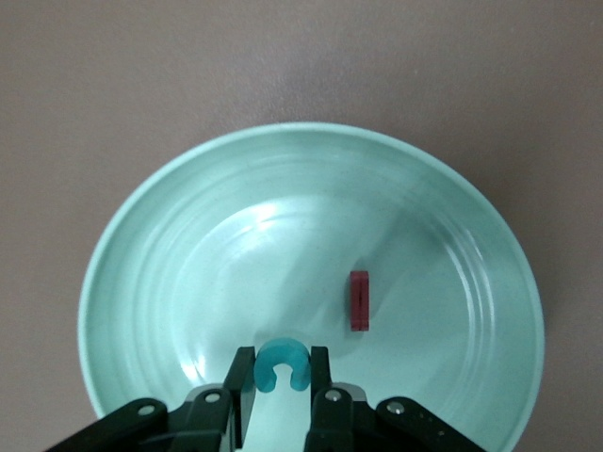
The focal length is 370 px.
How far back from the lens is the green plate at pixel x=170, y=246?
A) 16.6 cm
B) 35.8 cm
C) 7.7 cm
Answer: A) 16.6 cm
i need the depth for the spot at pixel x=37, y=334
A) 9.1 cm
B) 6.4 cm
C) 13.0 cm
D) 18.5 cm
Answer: D) 18.5 cm
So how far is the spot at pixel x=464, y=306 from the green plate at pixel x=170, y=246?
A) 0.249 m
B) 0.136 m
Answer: B) 0.136 m
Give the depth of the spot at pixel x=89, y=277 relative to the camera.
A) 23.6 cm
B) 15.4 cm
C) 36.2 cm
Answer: B) 15.4 cm
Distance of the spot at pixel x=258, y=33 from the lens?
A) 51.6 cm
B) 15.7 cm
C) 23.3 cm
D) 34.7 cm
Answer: B) 15.7 cm
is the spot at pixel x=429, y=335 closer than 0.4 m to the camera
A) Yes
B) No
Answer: A) Yes
